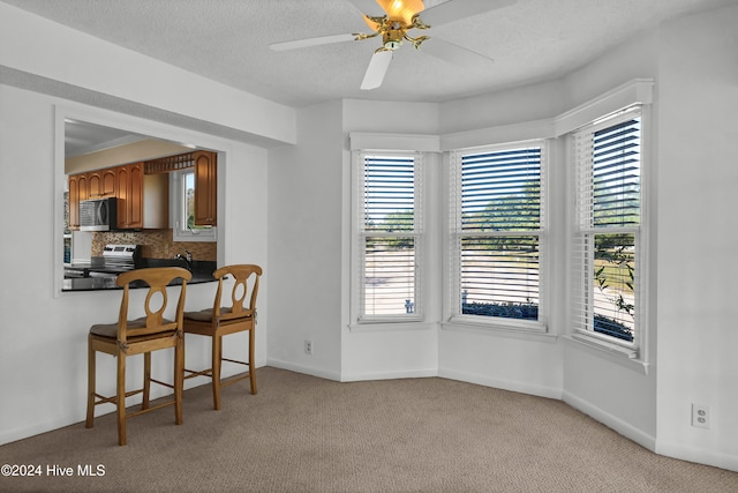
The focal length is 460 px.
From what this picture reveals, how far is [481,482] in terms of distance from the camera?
7.88 feet

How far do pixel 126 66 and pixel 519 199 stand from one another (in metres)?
3.09

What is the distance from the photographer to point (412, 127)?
422cm

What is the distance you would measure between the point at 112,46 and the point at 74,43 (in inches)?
9.3

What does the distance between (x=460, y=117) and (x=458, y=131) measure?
12 cm

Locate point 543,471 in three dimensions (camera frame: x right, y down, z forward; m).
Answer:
(0.95, 1.23, 2.52)

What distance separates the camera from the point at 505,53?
315 cm

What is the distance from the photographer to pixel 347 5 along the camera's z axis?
2.48 metres

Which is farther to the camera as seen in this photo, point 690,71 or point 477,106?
point 477,106

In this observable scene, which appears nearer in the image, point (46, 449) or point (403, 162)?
point (46, 449)

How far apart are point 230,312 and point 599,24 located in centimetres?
317

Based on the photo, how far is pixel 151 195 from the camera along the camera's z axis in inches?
217

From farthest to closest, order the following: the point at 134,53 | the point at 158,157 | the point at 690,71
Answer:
1. the point at 158,157
2. the point at 134,53
3. the point at 690,71

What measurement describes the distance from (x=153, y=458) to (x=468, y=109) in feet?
11.6

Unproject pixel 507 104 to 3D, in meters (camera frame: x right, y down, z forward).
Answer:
(1.18, -1.20, 3.91)

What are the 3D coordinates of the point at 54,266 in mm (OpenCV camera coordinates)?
(-2047, 128, 3006)

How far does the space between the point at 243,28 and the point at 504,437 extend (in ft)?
9.87

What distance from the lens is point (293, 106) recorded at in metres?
4.36

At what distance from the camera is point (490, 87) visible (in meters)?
3.84

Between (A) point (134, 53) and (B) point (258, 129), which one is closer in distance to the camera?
(A) point (134, 53)

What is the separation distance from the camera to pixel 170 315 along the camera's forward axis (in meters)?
3.82

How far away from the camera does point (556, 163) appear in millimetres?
3662

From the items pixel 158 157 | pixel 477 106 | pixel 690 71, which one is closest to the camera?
pixel 690 71
